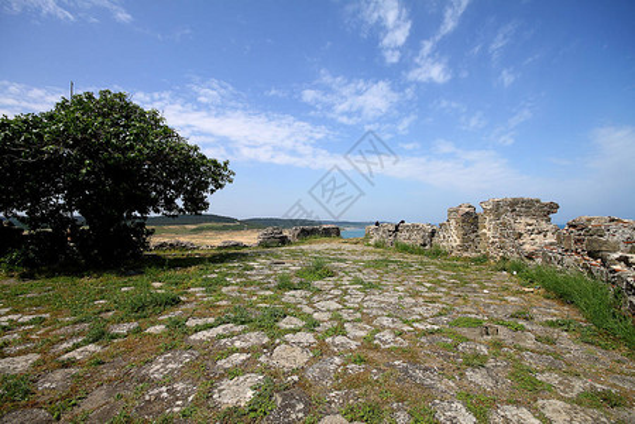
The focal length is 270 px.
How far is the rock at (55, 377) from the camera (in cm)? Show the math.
Edge pixels: (37, 388), (79, 370)
Physical size ≈ 39.0 cm
Apparent size = sqrt((79 - 37)^2 + (388 - 370)^2) = 46 px
Depth = focal length * physical size / apparent size = 270 * 39.0 / 46 = 228.9 cm
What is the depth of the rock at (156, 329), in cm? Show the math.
Edge pixels: (144, 332), (165, 326)
Physical size ≈ 26.8 cm
Apparent size = sqrt((165 - 144)^2 + (332 - 326)^2) = 22 px
Depth = focal length * physical size / apparent size = 270 * 26.8 / 22 = 328.9 cm
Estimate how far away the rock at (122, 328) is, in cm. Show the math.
Edge pixels: (109, 329), (137, 326)
Physical size ≈ 34.6 cm
Apparent size = sqrt((137 - 109)^2 + (329 - 326)^2) = 28 px
Depth = focal length * physical size / apparent size = 270 * 34.6 / 28 = 333.6 cm
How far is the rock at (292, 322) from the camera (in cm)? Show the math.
Edge pixels: (277, 323), (304, 323)
Physical size ≈ 35.1 cm
Apparent size = 304 - 277 = 27 px
Depth = focal length * physical size / apparent size = 270 * 35.1 / 27 = 351.0 cm
